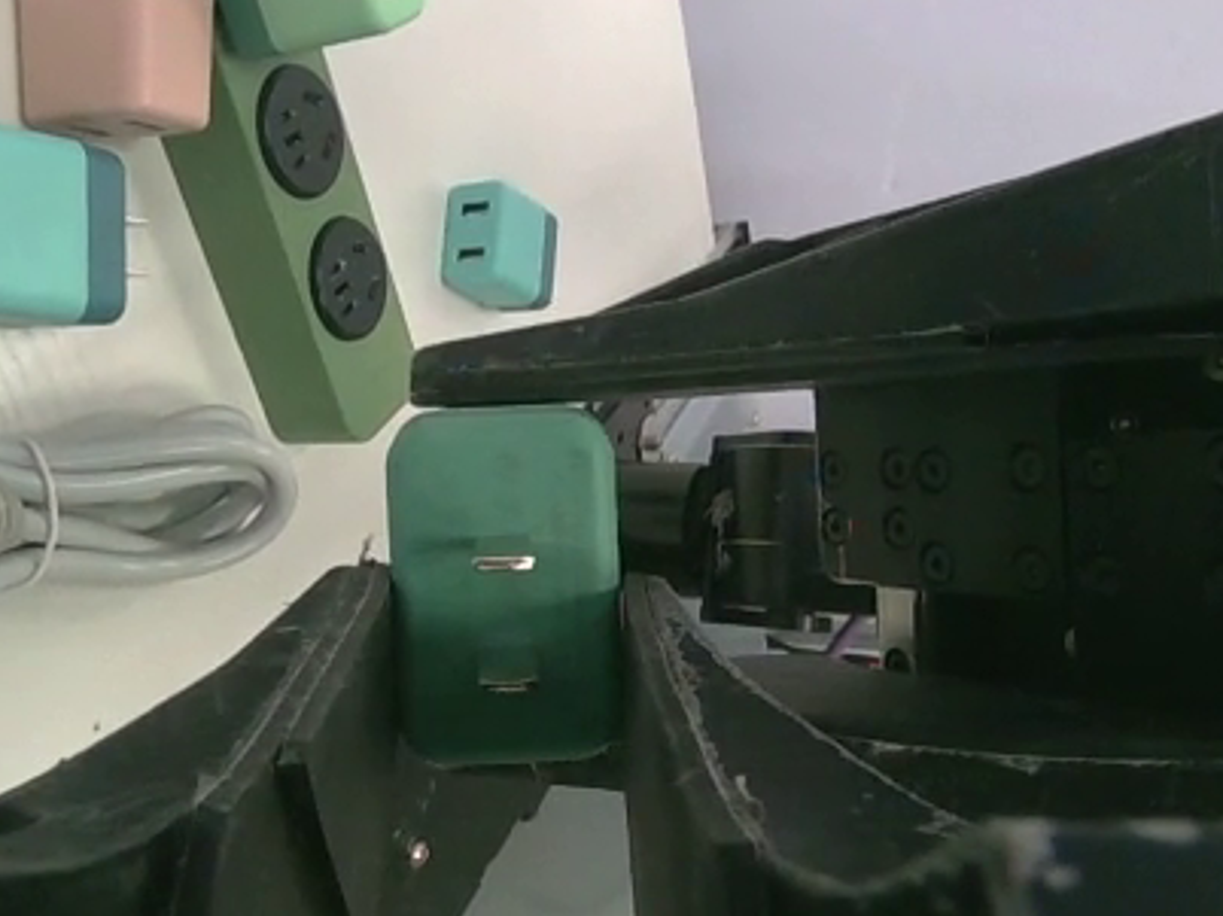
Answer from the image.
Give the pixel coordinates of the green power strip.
(214,83)
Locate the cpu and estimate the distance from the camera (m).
I can't tell, because I don't see any cpu.
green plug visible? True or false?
true
